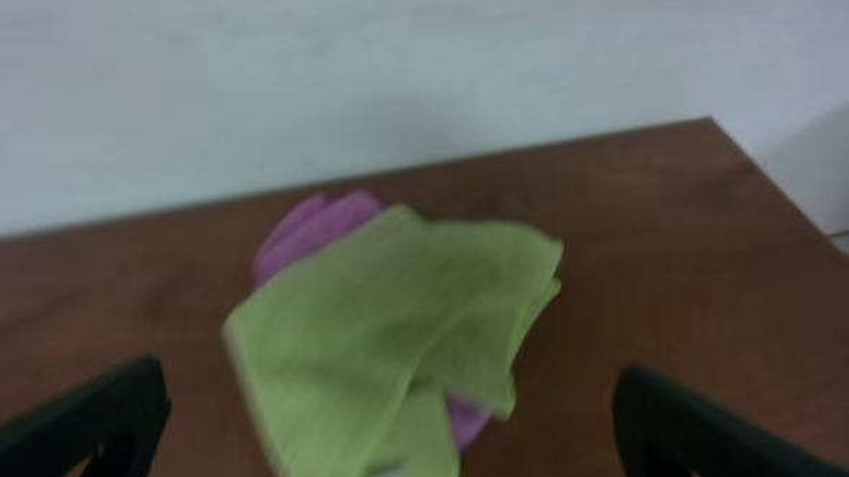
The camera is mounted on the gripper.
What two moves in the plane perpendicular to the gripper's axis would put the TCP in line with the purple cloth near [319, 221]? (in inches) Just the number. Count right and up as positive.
(-2.1, -3.0)
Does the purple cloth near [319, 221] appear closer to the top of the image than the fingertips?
yes
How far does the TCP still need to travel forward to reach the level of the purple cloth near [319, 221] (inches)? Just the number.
10.4
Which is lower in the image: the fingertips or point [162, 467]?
point [162, 467]
